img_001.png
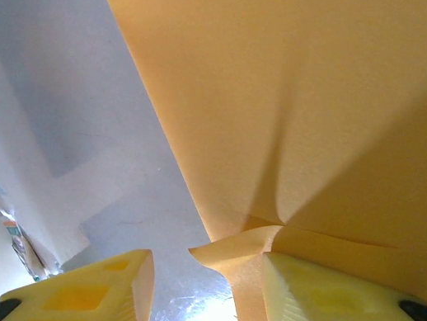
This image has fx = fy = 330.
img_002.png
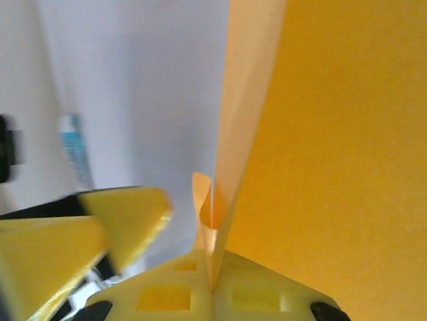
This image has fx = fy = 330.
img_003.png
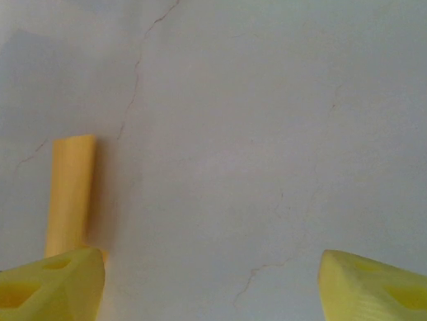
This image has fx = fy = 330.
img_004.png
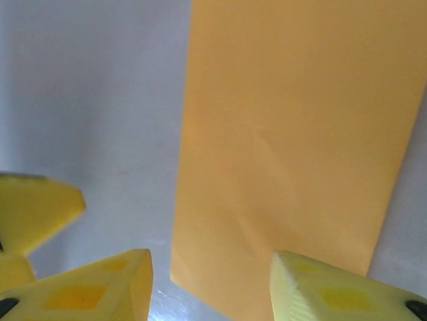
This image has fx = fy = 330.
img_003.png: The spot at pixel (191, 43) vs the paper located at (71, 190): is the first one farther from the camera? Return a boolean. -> False
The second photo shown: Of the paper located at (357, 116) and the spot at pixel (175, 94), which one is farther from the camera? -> The spot at pixel (175, 94).
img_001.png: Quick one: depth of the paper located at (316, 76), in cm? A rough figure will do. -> About 6 centimetres.
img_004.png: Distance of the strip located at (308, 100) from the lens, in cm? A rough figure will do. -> About 13 centimetres.
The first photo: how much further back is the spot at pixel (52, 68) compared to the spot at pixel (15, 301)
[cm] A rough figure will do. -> About 6 centimetres.
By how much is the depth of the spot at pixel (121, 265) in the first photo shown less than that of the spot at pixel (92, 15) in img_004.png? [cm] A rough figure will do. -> 11 centimetres.
